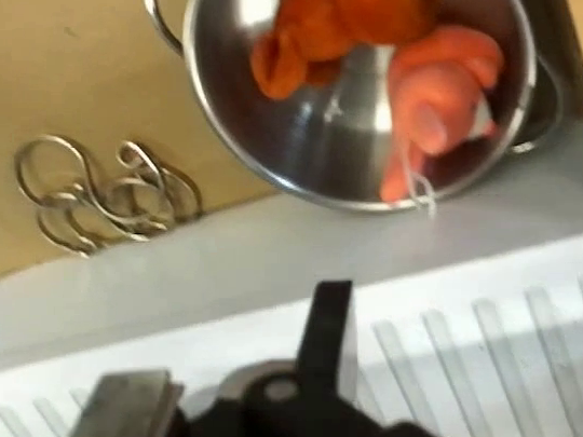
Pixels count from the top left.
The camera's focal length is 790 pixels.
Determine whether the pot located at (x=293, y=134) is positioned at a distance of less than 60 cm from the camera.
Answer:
Yes
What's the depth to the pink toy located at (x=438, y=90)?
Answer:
28.0 cm
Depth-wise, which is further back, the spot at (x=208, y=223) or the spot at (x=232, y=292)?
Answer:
The spot at (x=208, y=223)
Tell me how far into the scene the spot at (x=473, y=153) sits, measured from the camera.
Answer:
28.9 cm
